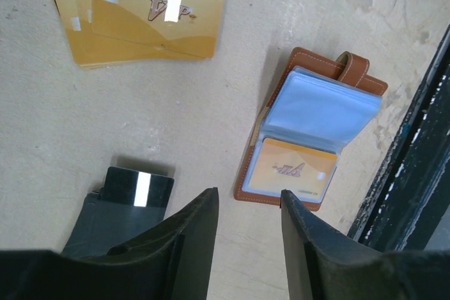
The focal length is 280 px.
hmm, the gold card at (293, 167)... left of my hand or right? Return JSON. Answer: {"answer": "right"}
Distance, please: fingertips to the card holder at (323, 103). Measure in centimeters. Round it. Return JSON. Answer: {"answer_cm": 13}
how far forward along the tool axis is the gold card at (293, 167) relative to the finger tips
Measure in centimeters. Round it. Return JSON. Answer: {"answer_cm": 9}
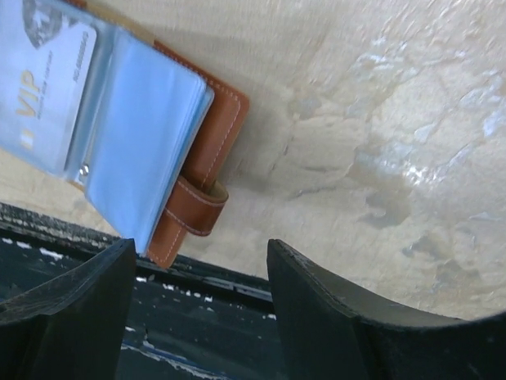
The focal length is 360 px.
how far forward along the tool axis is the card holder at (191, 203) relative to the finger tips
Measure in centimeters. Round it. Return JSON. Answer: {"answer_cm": 2}
